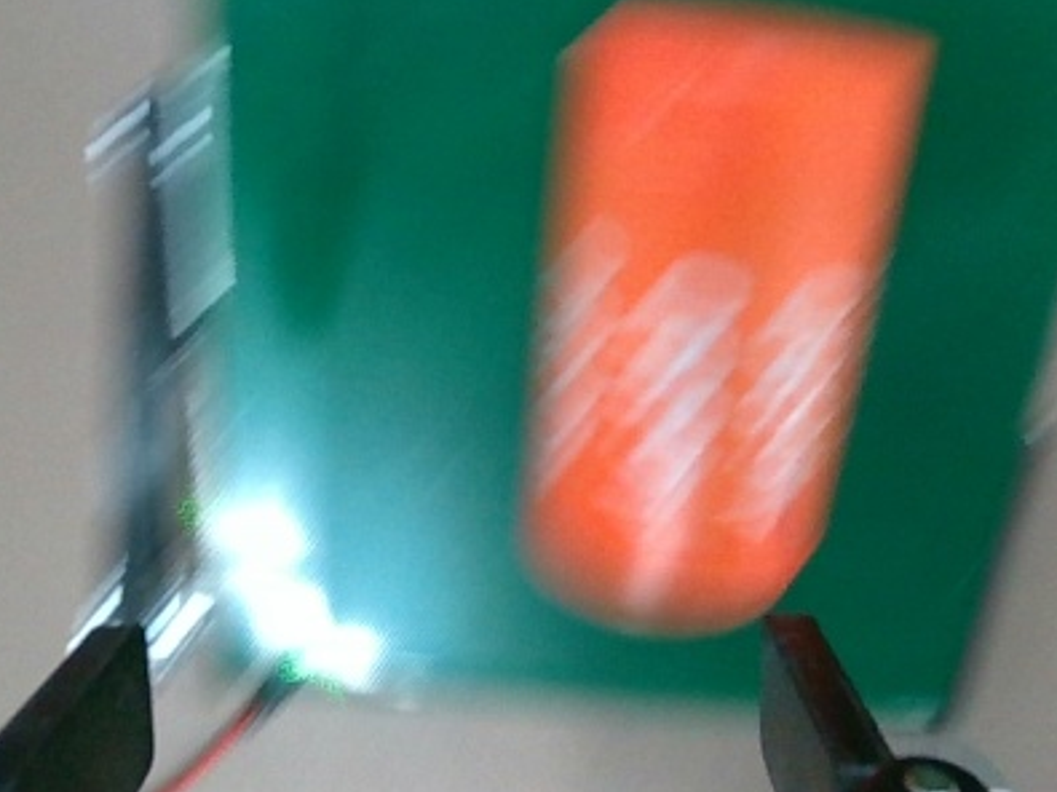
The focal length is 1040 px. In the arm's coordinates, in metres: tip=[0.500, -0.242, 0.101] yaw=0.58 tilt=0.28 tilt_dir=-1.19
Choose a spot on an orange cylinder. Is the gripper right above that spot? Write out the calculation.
Orange cylinder: at (737, 135)
Where the gripper would land: (485, 501)
Offset right in the picture ≈ 0.042 m
Offset up in the picture ≈ 0.077 m
Picture right, in the arm's axes = (cos(yaw), sin(yaw)) = (cos(0.58), sin(0.58)) = (0.836, 0.548)
Picture up, in the arm's axes = (-sin(yaw), cos(yaw)) = (-0.548, 0.836)
Move = offset right × picture right + offset up × picture up = 0.042 × (0.836, 0.548) + 0.077 × (-0.548, 0.836) = (-0.007, 0.087) m
New position = tip + move = (0.500, -0.242) + (-0.007, 0.087) = (0.493, -0.155) m
Distance to move = √((-0.007)² + 0.087²) = 0.087 m
Lined up (within 0.02 m)? 0.087 ≥ 0.02, so no
